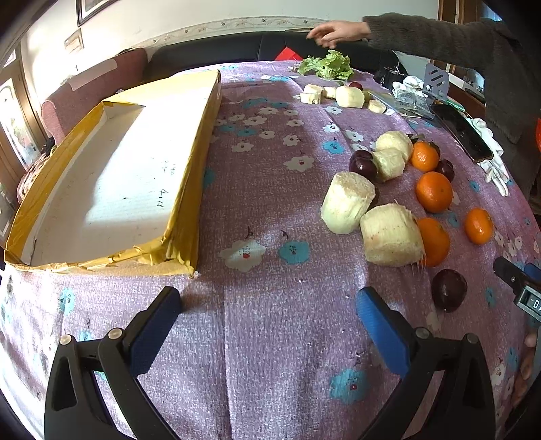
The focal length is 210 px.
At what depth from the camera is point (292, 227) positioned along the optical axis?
134 mm

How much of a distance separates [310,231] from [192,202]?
0.075 metres

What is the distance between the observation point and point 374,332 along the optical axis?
7.9 cm

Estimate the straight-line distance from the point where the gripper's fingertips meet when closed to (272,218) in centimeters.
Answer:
4.2

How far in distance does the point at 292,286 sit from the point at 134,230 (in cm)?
11.6

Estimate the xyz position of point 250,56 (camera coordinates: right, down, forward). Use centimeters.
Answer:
(-11.6, -107.1, 96.9)

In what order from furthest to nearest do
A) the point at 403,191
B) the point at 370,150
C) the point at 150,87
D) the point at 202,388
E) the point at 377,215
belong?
the point at 150,87 > the point at 370,150 > the point at 403,191 > the point at 377,215 > the point at 202,388

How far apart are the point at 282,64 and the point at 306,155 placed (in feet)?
1.404

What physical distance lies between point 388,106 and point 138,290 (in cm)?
39.3

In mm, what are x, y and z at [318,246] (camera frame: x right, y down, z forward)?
(30, 11, 126)

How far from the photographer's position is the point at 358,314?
0.323 feet

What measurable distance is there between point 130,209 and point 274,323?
137mm

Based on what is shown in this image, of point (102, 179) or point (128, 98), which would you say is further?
point (128, 98)

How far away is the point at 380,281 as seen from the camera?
11.0 cm

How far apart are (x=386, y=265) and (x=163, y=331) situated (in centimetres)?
12.5

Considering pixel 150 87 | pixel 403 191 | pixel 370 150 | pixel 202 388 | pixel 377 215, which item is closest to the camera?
pixel 202 388

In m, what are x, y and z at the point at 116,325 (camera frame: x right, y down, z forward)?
(-0.093, 0.060, 0.091)

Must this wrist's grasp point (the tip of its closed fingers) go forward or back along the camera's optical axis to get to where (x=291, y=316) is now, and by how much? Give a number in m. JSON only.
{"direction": "back", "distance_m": 0.029}

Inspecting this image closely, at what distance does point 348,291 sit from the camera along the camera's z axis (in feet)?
0.356

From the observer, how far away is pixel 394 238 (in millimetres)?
93

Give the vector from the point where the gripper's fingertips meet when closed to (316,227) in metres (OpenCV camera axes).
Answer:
(0.031, -0.035, 0.003)

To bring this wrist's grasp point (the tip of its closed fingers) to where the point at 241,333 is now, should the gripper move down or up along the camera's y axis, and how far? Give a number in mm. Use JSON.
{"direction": "down", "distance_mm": 19}

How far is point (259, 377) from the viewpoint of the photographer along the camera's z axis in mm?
83

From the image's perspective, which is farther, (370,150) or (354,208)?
(370,150)

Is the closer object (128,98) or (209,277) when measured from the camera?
(209,277)

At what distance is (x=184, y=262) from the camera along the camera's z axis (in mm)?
102

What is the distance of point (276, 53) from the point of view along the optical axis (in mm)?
933
